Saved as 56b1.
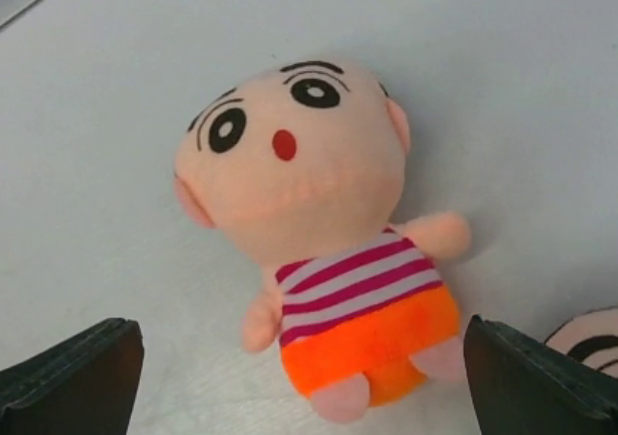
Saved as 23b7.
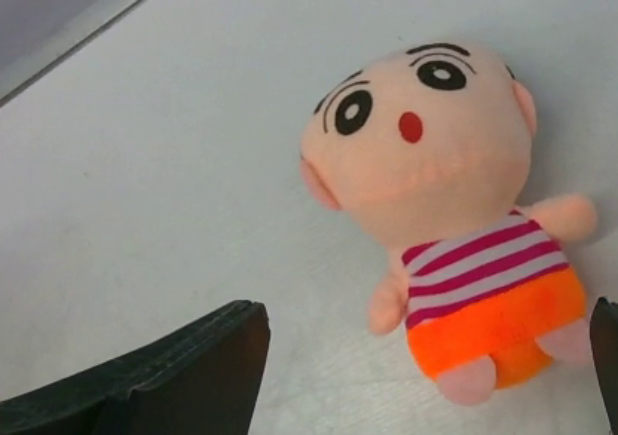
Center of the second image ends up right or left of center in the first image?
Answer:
Left
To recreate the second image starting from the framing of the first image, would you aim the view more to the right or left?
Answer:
Left
